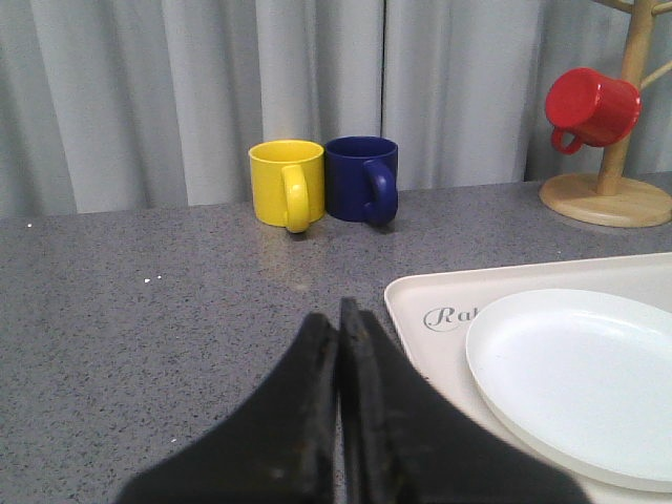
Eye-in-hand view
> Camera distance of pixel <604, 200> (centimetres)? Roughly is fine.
around 62 centimetres
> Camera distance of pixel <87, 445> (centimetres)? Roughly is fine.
around 32 centimetres
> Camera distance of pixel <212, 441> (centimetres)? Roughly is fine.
around 7 centimetres
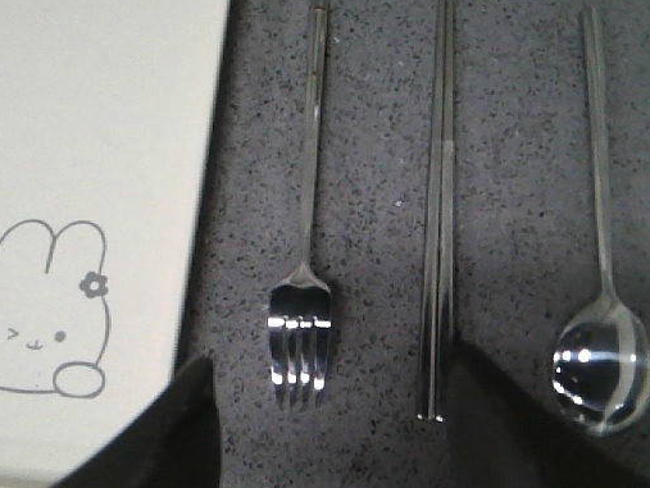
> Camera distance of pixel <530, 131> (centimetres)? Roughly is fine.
around 27 centimetres
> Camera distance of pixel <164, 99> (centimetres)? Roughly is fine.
around 29 centimetres
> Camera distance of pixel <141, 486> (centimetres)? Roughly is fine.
around 7 centimetres
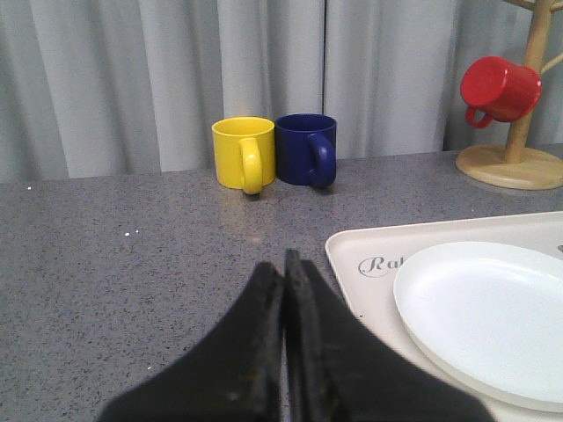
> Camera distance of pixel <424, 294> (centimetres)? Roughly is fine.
around 39 centimetres
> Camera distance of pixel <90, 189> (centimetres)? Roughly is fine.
around 62 centimetres
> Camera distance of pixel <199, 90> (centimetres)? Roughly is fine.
around 65 centimetres
